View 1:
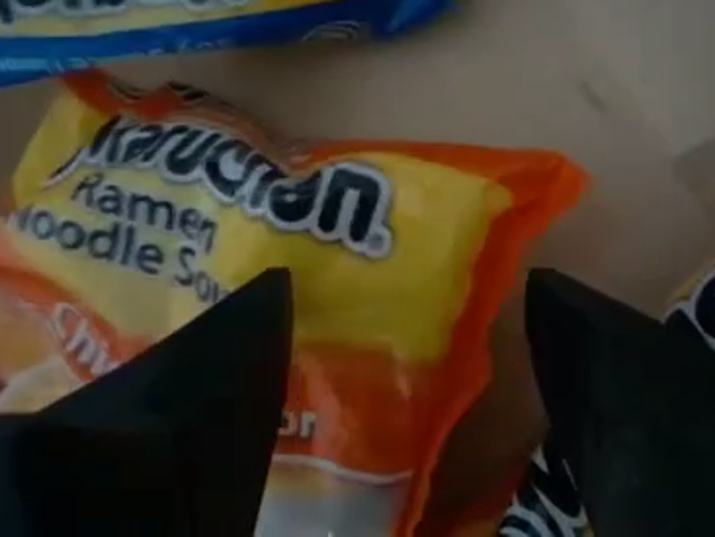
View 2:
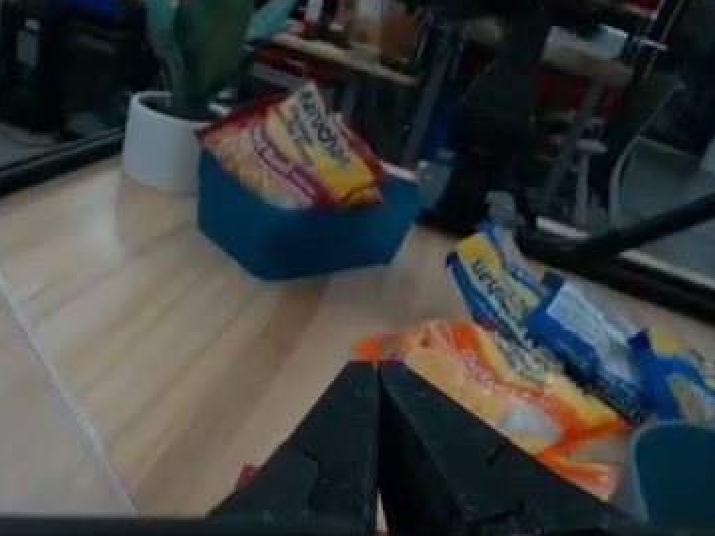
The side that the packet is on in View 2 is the right.
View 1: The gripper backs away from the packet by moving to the right.
